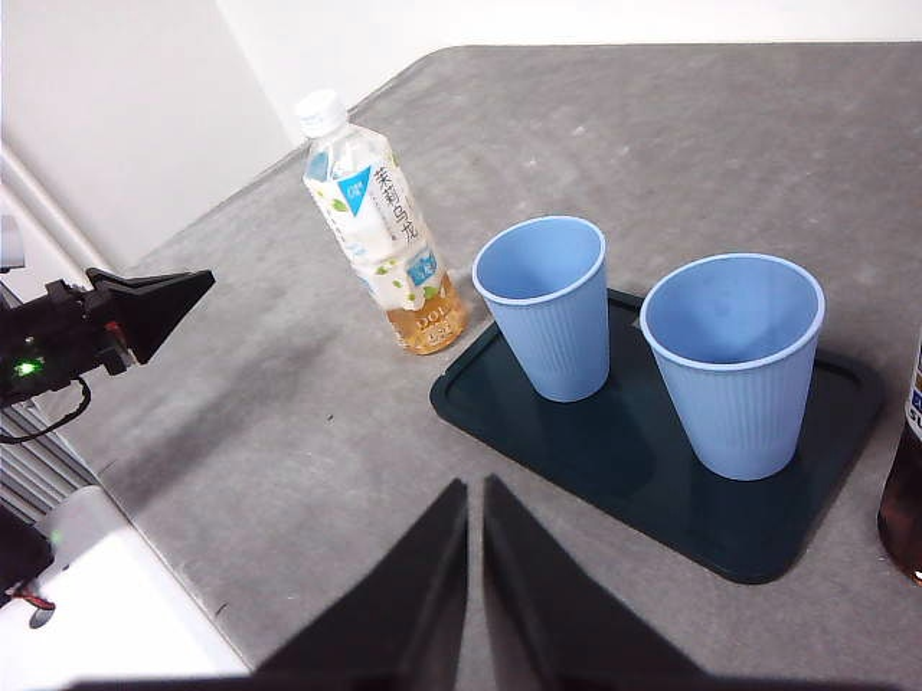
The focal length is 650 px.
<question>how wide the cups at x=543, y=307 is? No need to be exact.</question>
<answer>7 cm</answer>
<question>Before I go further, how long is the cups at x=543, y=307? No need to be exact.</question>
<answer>12 cm</answer>
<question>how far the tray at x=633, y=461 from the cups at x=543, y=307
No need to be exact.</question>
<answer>11 cm</answer>
